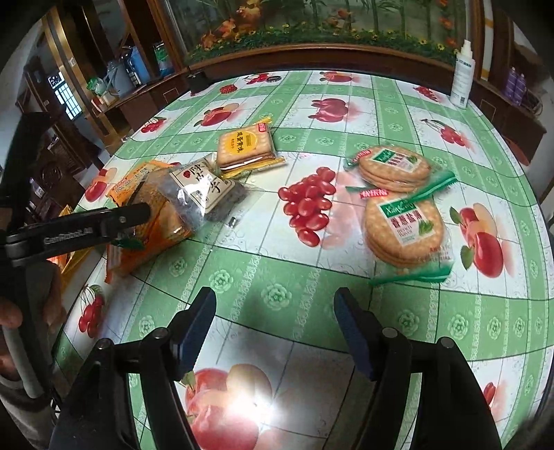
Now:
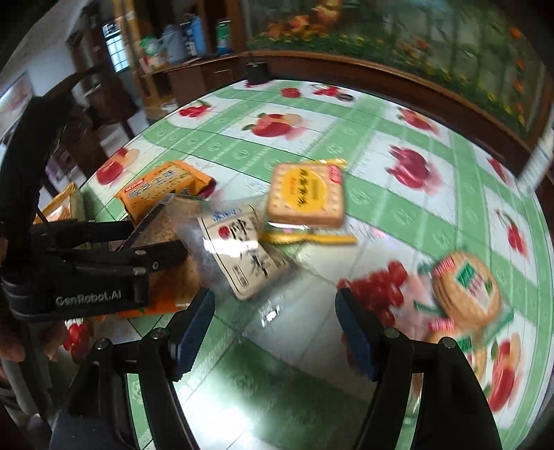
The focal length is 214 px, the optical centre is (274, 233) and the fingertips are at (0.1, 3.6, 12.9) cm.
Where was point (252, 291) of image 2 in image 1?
[212, 204]
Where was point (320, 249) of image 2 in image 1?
[260, 175]
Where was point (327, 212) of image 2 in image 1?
[258, 149]
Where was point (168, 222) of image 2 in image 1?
[149, 184]
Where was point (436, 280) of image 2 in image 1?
[358, 167]
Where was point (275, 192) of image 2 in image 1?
[221, 151]
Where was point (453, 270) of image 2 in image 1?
[369, 155]
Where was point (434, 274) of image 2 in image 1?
[355, 163]
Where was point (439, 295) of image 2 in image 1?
[364, 176]
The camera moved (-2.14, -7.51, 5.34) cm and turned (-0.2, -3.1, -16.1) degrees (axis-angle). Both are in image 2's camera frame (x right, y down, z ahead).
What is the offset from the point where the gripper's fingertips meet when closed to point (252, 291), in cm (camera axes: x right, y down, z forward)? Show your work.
In image 1: (212, 204)
Lens distortion: small
Without the rotation = (212, 204) rotated by (0.2, 3.1, 16.1) degrees = (235, 189)
Disparity in y = 189 - 291 = -102 px
Pixels from centre = 189 - 233 = -44 px
Depth = (focal length * move down - pixels from centre * move ahead) / disparity = (214 * (-7.51) - (-44) * 5.34) / (-102) = (-1607.14 - (-234.96)) / (-102) = -1372.18 / (-102) = 13.5 cm
Right of the camera = (x - centre x) * depth / focal length = (252 - 274) * 13.5 / 214 = -1.4 cm
Down from the camera = (y - centre y) * depth / focal length = (291 - 233) * 13.5 / 214 = 3.7 cm
From the fingertips = (right, down, depth) - fingertips = (-1.4, 3.7, 13.5) - (0.1, 3.6, 12.9) = (-1.5, 0.1, 0.6) cm
Would the fingertips close on that exact spot? maybe
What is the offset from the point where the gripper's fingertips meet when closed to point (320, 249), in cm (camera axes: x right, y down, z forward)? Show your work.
In image 1: (260, 175)
Lens distortion: small
Without the rotation = (260, 175) rotated by (0.2, 3.1, 16.1) degrees = (288, 174)
Disparity in y = 174 - 249 = -75 px
Pixels from centre = 174 - 233 = -59 px
Depth = (focal length * move down - pixels from centre * move ahead) / disparity = (214 * (-7.51) - (-59) * 5.34) / (-75) = (-1607.14 - (-315.06)) / (-75) = -1292.08 / (-75) = 17.2 cm
Right of the camera = (x - centre x) * depth / focal length = (320 - 274) * 17.2 / 214 = 3.7 cm
Down from the camera = (y - centre y) * depth / focal length = (249 - 233) * 17.2 / 214 = 1.3 cm
From the fingertips = (right, down, depth) - fingertips = (3.7, 1.3, 17.2) - (0.1, 3.6, 12.9) = (3.6, -2.3, 4.3) cm
Would the fingertips close on that exact spot? no
